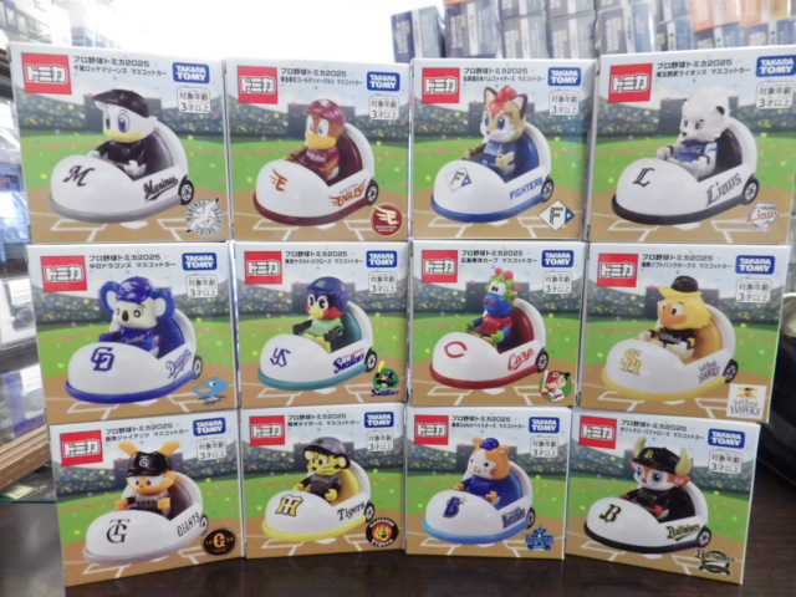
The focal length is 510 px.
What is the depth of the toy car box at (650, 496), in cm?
26.7
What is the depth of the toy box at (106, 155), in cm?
24.1
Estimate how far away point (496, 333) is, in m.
0.243
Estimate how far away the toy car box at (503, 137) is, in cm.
25.1
